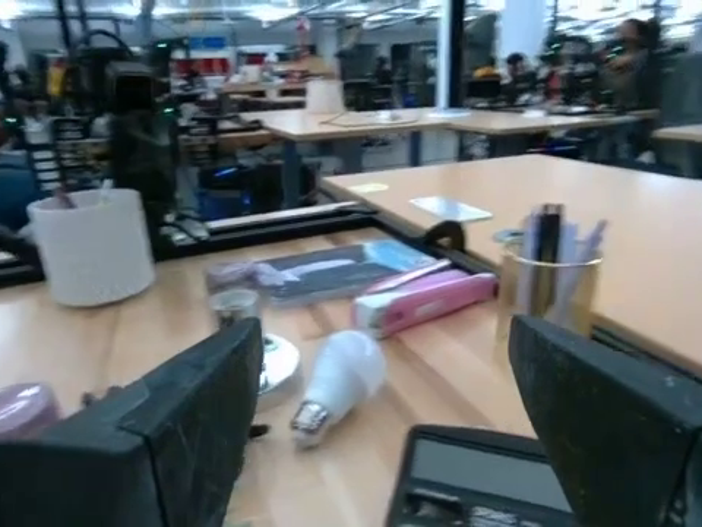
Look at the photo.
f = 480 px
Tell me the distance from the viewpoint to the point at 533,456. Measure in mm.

266 millimeters

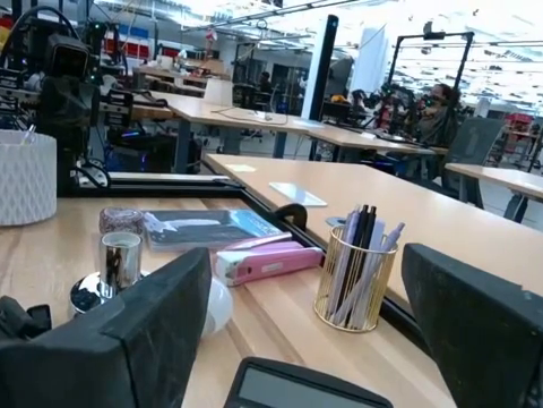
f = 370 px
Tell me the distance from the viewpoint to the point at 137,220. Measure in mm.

524 millimeters

